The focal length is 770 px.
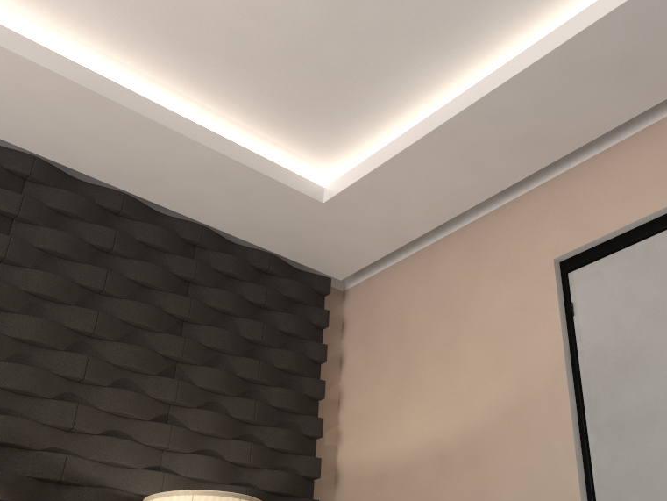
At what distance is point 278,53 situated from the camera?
123 inches

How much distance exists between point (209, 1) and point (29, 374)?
1.56 metres

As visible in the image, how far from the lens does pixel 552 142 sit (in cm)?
320

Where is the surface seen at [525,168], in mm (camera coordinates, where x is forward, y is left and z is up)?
(3364, -854, 369)

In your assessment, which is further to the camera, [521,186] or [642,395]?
[521,186]

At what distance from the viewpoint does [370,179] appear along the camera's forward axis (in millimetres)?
3508

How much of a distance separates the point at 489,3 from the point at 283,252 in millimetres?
1809

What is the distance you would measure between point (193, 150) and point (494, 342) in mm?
1547

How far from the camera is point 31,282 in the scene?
3.28 metres

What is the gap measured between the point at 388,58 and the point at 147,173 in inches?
47.9

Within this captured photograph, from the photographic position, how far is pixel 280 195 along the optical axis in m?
3.66

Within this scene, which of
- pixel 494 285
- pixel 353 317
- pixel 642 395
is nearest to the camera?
pixel 642 395

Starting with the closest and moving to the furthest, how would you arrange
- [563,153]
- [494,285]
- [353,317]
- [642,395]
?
[642,395] → [563,153] → [494,285] → [353,317]

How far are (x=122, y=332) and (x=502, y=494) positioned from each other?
5.70 ft

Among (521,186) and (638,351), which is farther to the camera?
(521,186)

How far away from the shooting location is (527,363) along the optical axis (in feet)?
10.4

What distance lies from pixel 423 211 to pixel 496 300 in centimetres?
58

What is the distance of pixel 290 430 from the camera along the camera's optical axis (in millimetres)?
3769

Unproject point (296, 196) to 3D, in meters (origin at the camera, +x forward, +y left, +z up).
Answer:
(3.67, 0.17, 0.25)

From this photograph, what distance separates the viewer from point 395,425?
371cm

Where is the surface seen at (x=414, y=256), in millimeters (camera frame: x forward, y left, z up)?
(4052, -425, -32)

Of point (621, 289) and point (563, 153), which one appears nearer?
point (621, 289)

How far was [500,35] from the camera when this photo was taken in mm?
2939
